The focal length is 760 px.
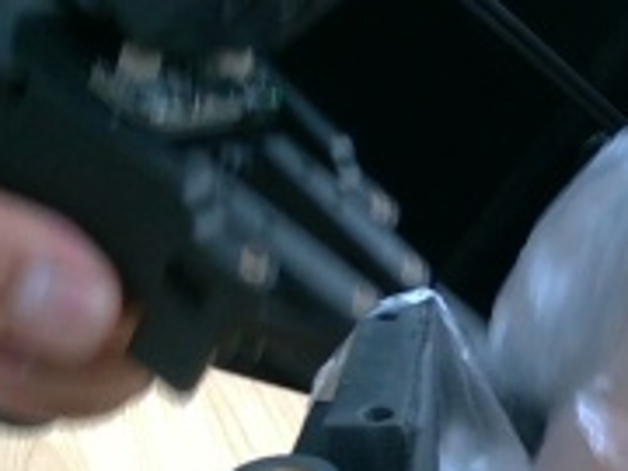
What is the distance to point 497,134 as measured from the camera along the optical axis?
4.618 feet

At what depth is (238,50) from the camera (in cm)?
18.2

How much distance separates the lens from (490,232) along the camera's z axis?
1.505 metres

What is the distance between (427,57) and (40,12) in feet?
3.883

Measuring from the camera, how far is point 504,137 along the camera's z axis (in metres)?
1.415

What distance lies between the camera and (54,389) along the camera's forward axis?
0.192 m

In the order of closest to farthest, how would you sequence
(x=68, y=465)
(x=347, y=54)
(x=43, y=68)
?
(x=43, y=68)
(x=68, y=465)
(x=347, y=54)

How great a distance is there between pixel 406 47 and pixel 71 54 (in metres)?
1.159

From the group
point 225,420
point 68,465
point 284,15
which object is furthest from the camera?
point 225,420

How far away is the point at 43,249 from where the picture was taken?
0.159 metres

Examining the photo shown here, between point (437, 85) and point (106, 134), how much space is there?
4.016ft

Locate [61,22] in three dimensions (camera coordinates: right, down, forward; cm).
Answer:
(-4.6, -4.0, 16.1)

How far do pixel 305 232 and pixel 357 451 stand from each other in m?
0.111

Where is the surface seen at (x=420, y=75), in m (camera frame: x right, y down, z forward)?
(0.184, -0.271, 1.301)

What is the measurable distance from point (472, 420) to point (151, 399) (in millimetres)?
373

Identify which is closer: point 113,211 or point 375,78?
point 113,211

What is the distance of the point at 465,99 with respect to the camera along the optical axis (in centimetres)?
135.2

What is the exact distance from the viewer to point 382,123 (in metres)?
1.331

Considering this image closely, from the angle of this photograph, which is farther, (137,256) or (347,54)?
(347,54)

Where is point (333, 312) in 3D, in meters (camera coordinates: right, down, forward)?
(0.004, 0.015, 0.152)

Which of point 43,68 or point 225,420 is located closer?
point 43,68

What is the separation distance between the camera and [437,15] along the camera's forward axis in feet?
4.101

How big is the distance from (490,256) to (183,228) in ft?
4.724
